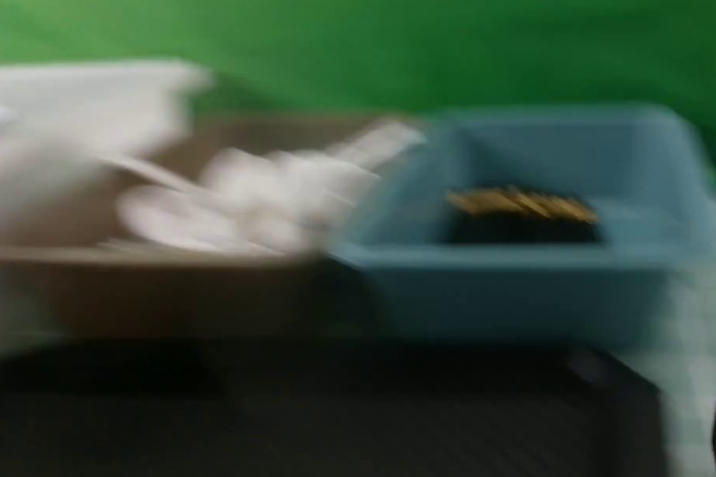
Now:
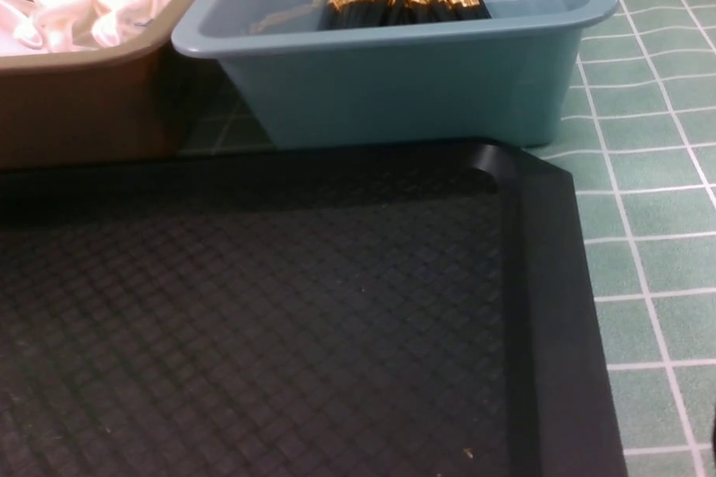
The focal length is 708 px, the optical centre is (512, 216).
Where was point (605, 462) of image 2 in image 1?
out of view
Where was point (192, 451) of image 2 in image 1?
out of view
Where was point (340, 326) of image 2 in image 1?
out of view
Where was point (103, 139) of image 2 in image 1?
[260, 323]
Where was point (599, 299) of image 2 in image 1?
out of view
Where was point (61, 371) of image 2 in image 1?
out of view
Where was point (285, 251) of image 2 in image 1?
[404, 445]
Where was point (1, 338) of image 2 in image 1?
out of view
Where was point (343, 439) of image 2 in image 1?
out of view
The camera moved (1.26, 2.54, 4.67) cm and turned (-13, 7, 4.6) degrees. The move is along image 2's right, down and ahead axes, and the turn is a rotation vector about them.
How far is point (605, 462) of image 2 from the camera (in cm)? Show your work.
Same point in image 1: out of view, so can't triangulate
Depth ~ 23.2 cm
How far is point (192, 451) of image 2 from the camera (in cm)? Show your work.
Same point in image 1: out of view, so can't triangulate
Depth ~ 27.4 cm
